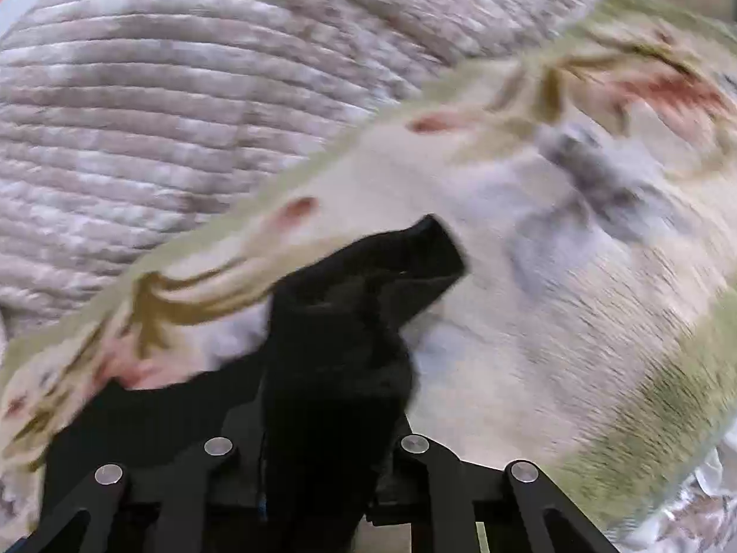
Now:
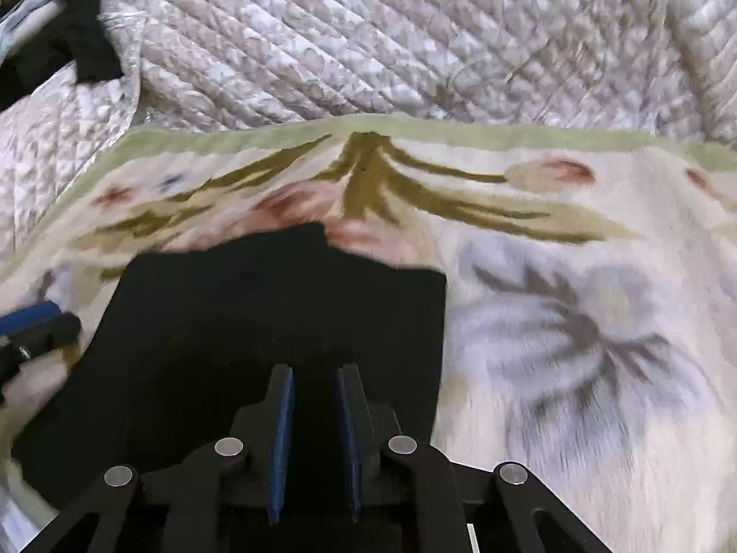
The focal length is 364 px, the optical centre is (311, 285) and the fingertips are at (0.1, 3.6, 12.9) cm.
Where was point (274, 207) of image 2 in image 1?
[98, 374]
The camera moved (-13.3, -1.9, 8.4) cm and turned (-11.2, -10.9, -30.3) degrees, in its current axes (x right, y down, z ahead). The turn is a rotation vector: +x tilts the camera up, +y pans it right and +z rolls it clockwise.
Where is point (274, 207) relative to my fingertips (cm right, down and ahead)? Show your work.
Same point in image 1: (98, 374)
Lens distortion: too large to triangulate
Depth by eye ≈ 28.5 cm
Right of the camera = (x - centre x) · depth / focal length = (274 - 311) · 28.5 / 364 = -2.9 cm
Down from the camera = (y - centre y) · depth / focal length = (207 - 285) · 28.5 / 364 = -6.1 cm
From the fingertips = (right, down, depth) - fingertips = (-2.9, -6.1, 28.5) - (0.1, 3.6, 12.9) = (-3.0, -9.7, 15.6) cm
If I closed now, would that point be between the fingertips? no
